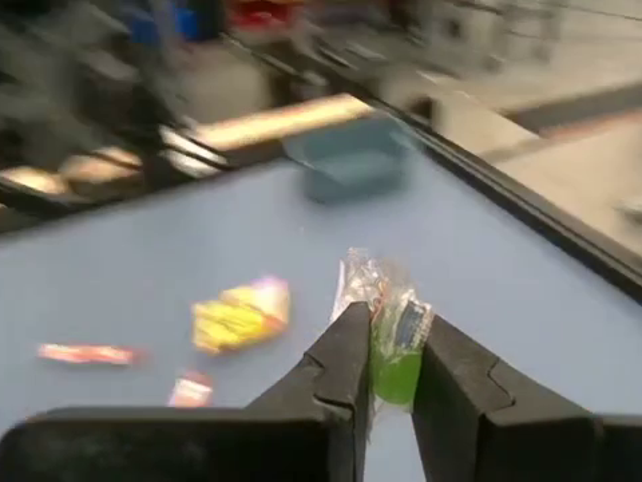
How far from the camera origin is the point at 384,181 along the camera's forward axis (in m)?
0.553

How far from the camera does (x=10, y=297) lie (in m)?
0.463

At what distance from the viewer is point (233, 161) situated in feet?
2.072

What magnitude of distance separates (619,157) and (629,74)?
1.500 metres

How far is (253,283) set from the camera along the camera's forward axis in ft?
1.455

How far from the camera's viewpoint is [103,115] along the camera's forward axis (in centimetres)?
26.0

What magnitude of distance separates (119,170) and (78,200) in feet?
0.290

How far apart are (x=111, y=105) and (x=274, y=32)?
375.5cm

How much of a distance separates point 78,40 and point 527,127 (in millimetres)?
2828

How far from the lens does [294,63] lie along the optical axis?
2278 millimetres

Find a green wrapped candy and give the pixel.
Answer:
[387,351]

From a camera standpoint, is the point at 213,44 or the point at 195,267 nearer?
the point at 195,267

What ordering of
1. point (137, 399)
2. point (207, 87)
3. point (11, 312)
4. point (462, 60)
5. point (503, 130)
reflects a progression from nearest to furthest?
1. point (137, 399)
2. point (11, 312)
3. point (503, 130)
4. point (207, 87)
5. point (462, 60)

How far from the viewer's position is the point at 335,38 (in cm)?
351.5

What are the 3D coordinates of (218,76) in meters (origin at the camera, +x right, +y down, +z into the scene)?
(-0.816, -1.316, 3.533)

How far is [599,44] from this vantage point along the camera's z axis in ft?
12.383

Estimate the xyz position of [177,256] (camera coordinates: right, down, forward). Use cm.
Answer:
(-15.8, 1.7, 49.0)

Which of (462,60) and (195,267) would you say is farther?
(462,60)
